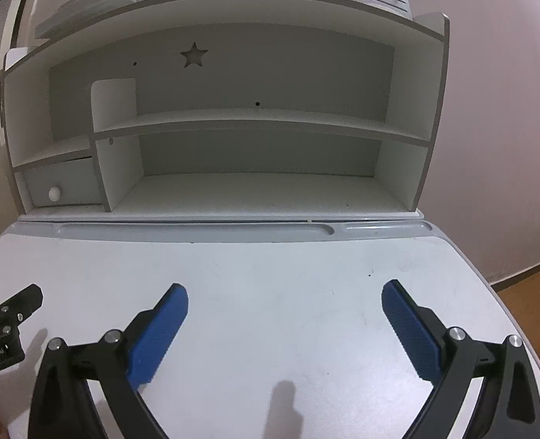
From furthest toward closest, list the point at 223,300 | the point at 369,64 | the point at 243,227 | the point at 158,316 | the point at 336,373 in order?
the point at 369,64, the point at 243,227, the point at 223,300, the point at 336,373, the point at 158,316

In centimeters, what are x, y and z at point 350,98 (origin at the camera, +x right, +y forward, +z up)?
(15.7, 41.4, 24.4)

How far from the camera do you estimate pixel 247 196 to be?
379 millimetres

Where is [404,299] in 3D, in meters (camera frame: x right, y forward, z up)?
(0.055, 0.082, -0.033)

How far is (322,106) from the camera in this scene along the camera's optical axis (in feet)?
1.378

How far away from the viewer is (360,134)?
0.306 meters

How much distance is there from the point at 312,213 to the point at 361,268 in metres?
0.118

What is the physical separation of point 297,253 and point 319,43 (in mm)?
384

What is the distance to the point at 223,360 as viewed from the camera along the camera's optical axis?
16.4cm

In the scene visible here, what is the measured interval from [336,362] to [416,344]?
4.65 inches

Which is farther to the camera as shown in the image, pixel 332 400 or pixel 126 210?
pixel 126 210

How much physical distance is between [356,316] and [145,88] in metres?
0.500

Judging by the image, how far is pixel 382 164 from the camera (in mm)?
471

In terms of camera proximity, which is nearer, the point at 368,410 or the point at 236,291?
the point at 368,410

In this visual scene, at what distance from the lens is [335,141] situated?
1.531ft

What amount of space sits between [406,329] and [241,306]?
0.162m

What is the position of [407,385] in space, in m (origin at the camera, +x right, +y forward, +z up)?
(0.110, 0.136, -0.138)

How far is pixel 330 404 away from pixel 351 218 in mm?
258

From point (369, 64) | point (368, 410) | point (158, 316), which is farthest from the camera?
point (369, 64)

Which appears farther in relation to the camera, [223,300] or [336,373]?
[223,300]

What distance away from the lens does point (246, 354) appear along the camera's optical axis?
0.557ft

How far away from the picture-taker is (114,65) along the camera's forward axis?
324 millimetres

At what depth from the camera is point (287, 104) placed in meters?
0.416
